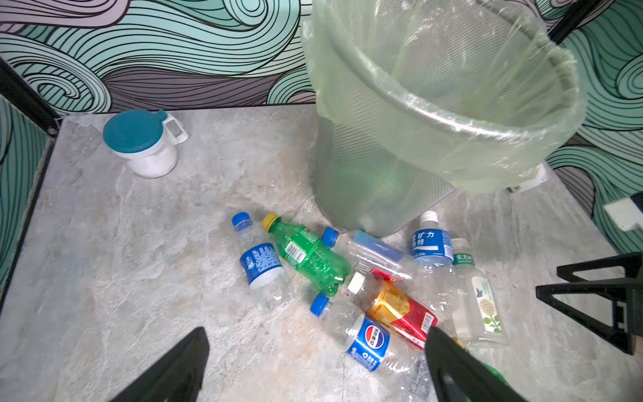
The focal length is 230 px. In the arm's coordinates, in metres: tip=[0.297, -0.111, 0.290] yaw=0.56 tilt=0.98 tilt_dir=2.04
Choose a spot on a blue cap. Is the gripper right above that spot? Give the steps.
Blue cap: pixel (318, 306)
Spot straight below the gripper: (291, 340)
Gap right in the image ≈ 0.036 m
Gap up in the image ≈ 0.040 m
Image right, in the arm's axes = (cos(yaw), sin(yaw)) = (cos(0.56), sin(0.56)) = (0.847, 0.531)
Image up, in the arm's axes = (-sin(yaw), cos(yaw)) = (-0.531, 0.847)
Move = gap right × image right + gap up × image up = 0.036 × (0.847, 0.531) + 0.040 × (-0.531, 0.847) = (0.009, 0.053) m
Target = tip + move = (0.297, -0.111) + (0.009, 0.053) = (0.306, -0.058) m
Length of the move = √(0.009² + 0.053²) = 0.054 m
Lined up (within 0.02 m)? 0.054 ≥ 0.02, so no
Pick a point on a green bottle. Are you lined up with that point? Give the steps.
Green bottle: pixel (302, 249)
Spot straight below the gripper: (291, 340)
Gap right in the image ≈ 0.010 m
Gap up in the image ≈ 0.113 m
Image right, in the arm's axes = (cos(yaw), sin(yaw)) = (cos(0.56), sin(0.56)) = (0.847, 0.531)
Image up, in the arm's axes = (-sin(yaw), cos(yaw)) = (-0.531, 0.847)
Move = gap right × image right + gap up × image up = 0.010 × (0.847, 0.531) + 0.113 × (-0.531, 0.847) = (-0.052, 0.101) m
Target = tip + move = (0.297, -0.111) + (-0.052, 0.101) = (0.245, -0.010) m
Length of the move = √((-0.052)² + 0.101²) = 0.114 m
Lined up (within 0.02 m)? 0.114 ≥ 0.02, so no
